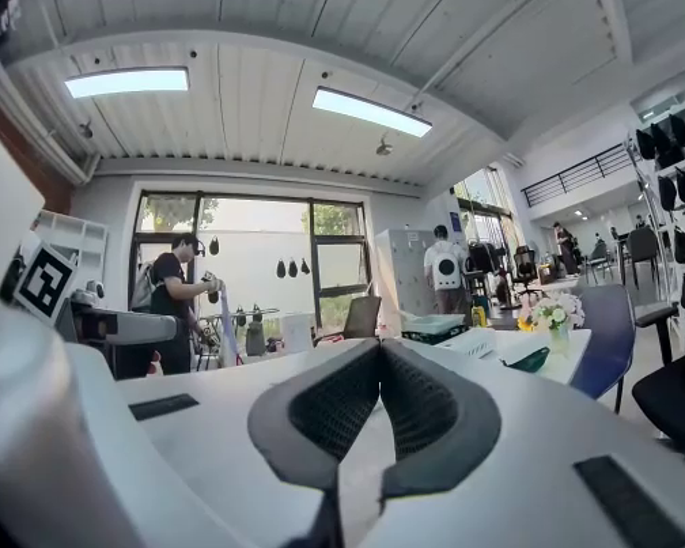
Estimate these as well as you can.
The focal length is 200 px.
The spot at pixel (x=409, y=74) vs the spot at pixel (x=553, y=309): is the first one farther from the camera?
yes
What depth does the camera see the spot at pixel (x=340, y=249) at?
3.44 m
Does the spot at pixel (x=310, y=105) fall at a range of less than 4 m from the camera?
yes
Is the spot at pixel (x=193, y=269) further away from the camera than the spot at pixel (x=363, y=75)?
yes
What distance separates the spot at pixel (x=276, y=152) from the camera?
2.49 m
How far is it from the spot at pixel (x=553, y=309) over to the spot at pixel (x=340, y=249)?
3.13 m
